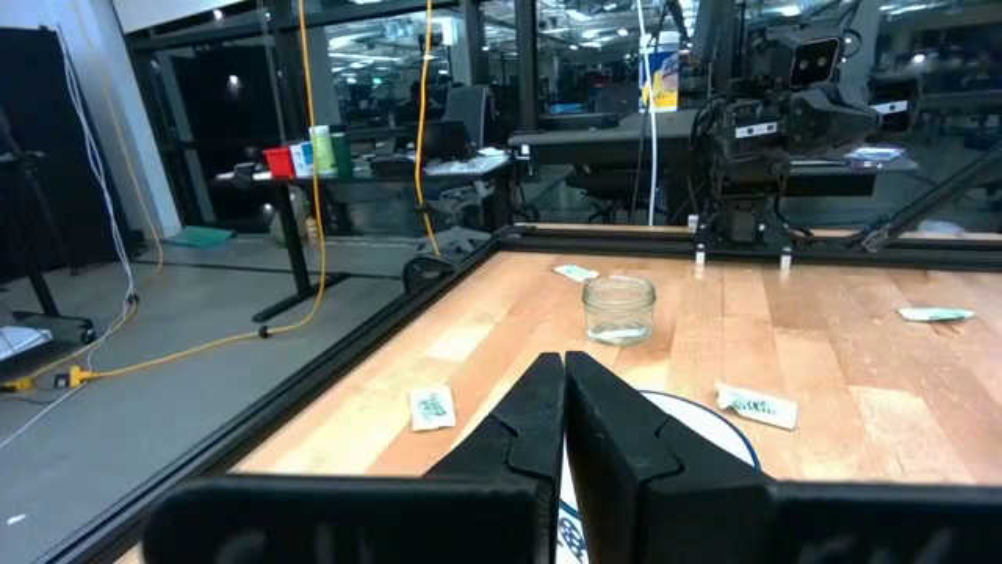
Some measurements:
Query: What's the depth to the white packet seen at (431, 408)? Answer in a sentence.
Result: I'd estimate 418 mm.
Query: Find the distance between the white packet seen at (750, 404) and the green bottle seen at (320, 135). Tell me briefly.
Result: Best guess: 2368 mm.
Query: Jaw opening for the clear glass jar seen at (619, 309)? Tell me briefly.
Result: Somewhere near 63 mm.
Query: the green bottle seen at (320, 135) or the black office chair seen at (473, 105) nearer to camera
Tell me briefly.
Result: Looks like the green bottle.
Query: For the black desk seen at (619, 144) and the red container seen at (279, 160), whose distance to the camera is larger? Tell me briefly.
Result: The red container.
